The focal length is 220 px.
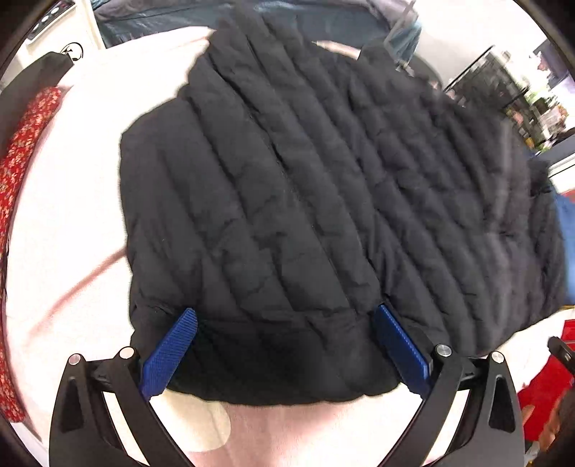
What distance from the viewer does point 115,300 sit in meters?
0.137

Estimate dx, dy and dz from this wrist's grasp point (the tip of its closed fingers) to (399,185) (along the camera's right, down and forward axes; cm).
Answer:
(8.0, -7.4, 0.8)

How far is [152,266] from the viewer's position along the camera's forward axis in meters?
0.110

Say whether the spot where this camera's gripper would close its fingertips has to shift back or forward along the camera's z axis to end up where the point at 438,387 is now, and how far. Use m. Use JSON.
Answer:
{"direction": "back", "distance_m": 0.084}

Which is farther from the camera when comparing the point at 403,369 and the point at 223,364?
the point at 223,364

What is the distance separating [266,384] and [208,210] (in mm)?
104

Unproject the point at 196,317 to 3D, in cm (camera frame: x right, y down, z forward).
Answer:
(-4.8, 4.0, 10.6)

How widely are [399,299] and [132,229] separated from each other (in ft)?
0.572

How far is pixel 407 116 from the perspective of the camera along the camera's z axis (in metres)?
0.144

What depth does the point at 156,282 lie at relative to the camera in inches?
4.28

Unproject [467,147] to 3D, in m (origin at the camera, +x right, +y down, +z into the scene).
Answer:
(0.159, -0.082, 0.134)

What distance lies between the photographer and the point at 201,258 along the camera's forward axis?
0.372ft

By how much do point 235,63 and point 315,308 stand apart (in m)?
0.185

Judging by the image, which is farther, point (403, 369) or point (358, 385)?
point (358, 385)

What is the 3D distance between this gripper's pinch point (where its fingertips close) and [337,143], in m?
0.104

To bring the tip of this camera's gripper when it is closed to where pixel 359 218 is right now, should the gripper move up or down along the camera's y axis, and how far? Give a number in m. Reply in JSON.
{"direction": "up", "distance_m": 0.049}

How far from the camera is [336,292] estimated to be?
114mm

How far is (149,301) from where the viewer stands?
108 millimetres

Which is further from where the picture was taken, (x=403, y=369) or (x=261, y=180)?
(x=261, y=180)

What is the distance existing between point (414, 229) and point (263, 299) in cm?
10.5

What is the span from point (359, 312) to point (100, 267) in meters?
0.202

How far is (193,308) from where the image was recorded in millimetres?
113

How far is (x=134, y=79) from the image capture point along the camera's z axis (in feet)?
0.585

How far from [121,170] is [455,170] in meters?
0.269

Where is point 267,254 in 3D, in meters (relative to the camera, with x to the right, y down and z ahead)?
(-0.010, 0.007, 0.115)
